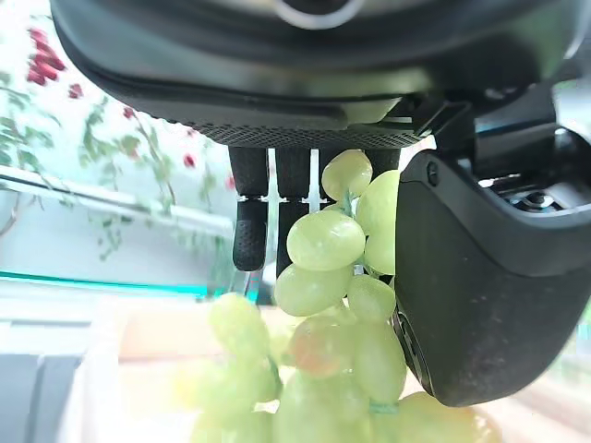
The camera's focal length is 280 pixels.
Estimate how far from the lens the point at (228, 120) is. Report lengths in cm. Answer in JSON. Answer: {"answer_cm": 6.3}
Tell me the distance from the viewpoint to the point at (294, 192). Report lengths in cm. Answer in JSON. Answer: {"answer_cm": 14.9}
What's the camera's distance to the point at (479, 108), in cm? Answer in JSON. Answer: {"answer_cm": 5.2}
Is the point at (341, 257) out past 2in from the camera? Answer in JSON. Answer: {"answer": true}
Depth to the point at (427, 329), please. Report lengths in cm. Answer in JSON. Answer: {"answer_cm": 7.6}
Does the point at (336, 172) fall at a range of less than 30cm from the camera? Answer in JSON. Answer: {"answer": true}
